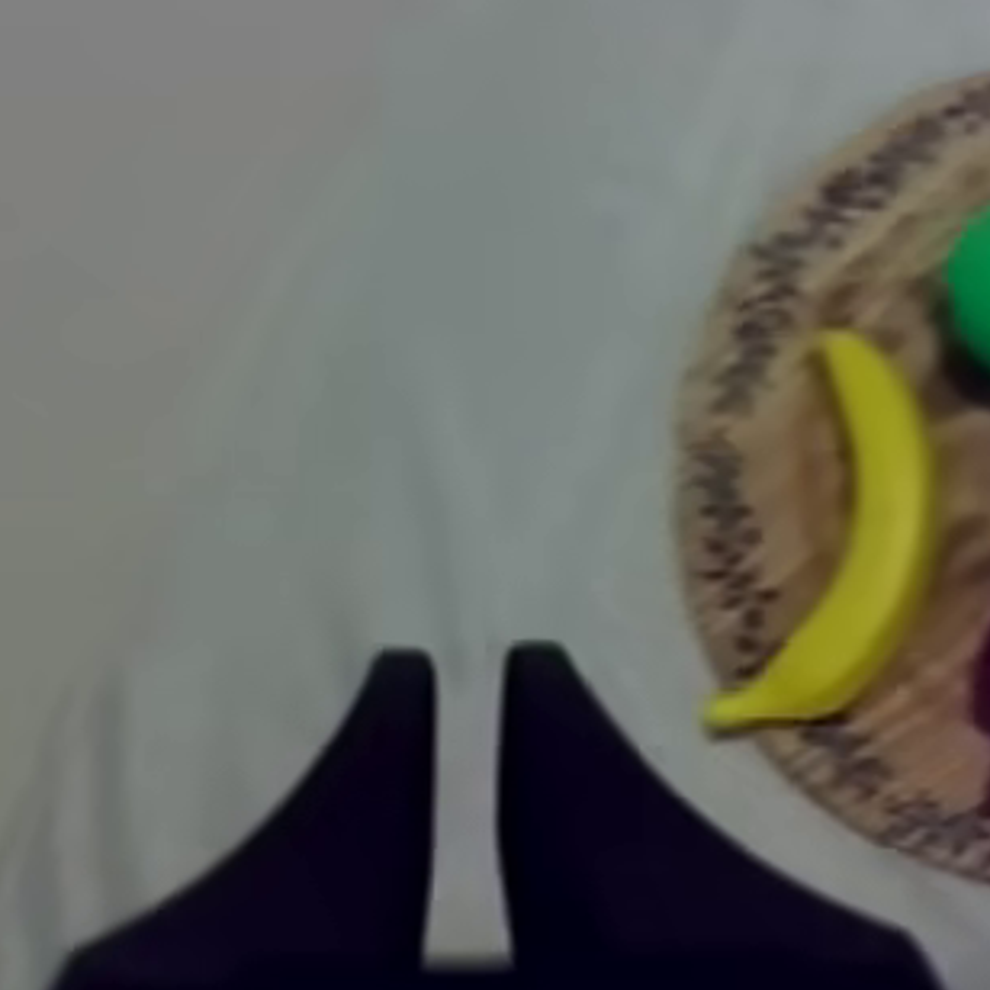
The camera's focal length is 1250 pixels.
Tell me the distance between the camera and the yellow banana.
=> 418 millimeters
